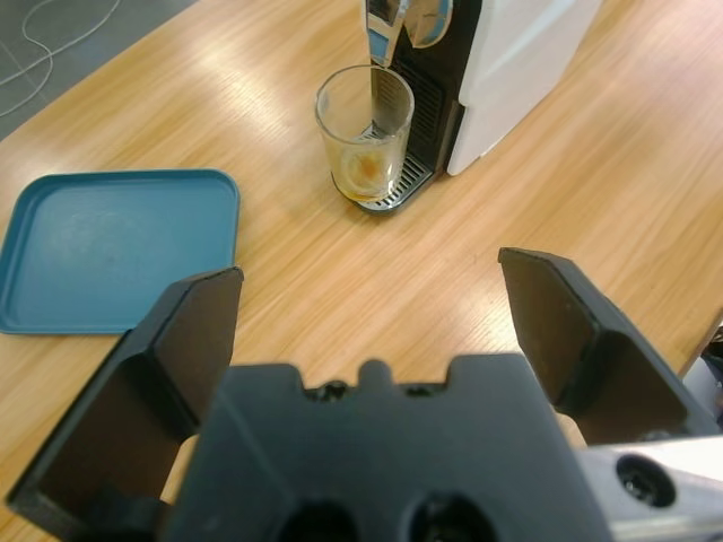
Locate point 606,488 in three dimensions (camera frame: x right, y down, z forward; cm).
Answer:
(3.2, 2.7, 4.5)

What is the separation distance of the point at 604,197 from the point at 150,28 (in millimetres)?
1944

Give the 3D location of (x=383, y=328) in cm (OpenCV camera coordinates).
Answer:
(1.3, 3.3, 31.1)

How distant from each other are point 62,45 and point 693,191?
2266 millimetres

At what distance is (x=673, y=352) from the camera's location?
0.972 feet

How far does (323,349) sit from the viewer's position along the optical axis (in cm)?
30.7

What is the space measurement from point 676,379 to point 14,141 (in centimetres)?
59.8

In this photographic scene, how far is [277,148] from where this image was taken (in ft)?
1.197

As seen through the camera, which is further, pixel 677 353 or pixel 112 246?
pixel 112 246

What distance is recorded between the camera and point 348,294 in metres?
0.320

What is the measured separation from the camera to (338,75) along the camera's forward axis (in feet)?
0.829

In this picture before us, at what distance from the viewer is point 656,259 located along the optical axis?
320 mm

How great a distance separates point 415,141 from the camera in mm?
313

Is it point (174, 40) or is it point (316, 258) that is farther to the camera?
point (174, 40)

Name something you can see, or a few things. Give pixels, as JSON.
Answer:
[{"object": "glass", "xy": [364, 131]}]

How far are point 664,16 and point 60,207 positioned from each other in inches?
29.79

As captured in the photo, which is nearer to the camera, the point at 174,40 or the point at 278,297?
the point at 278,297

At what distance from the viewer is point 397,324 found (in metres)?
0.311
